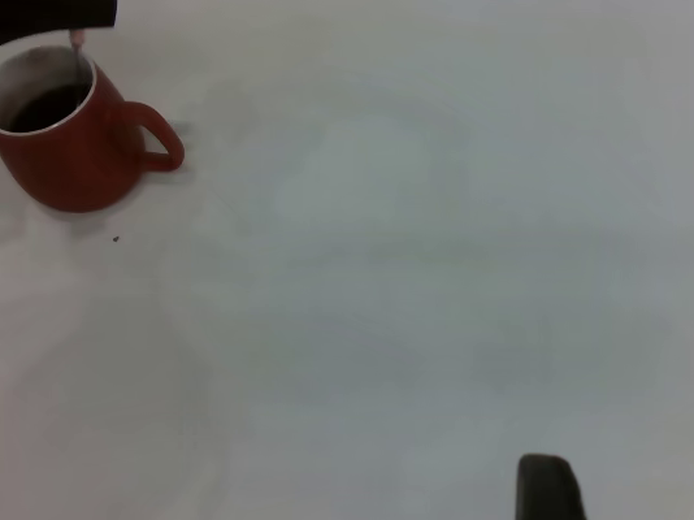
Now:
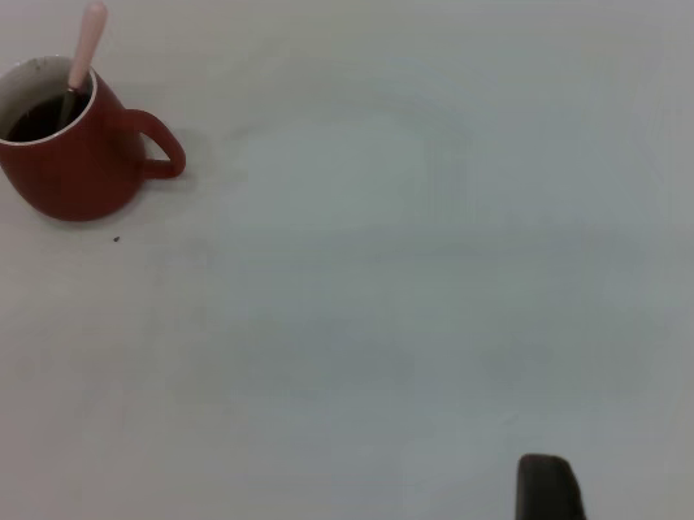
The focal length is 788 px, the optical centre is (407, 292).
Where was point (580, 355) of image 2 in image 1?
[580, 354]
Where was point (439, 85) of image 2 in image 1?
[442, 81]
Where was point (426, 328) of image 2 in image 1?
[426, 325]
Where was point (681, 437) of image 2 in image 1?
[681, 438]
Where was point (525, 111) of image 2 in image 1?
[528, 108]
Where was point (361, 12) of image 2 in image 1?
[364, 7]
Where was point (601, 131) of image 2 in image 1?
[603, 130]
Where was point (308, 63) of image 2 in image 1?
[310, 57]
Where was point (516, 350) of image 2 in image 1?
[516, 348]
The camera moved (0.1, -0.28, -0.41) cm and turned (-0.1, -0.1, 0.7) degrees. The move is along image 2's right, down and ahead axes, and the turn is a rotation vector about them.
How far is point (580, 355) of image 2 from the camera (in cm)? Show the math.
Match in image 1: (580, 354)
Lens distortion: small
Without the rotation = (580, 354) rotated by (0.1, 0.1, -0.7) degrees = (582, 351)
Disparity in y = 351 - 355 = -4 px, too small to triangulate
Depth ≈ 47.5 cm
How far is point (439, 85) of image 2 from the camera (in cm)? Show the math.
Match in image 1: (442, 81)
Lens distortion: small
Without the rotation = (442, 81) rotated by (0.1, 0.1, -0.7) degrees = (441, 79)
Disparity in y = 79 - 85 = -6 px, too small to triangulate
Depth ≈ 58.1 cm
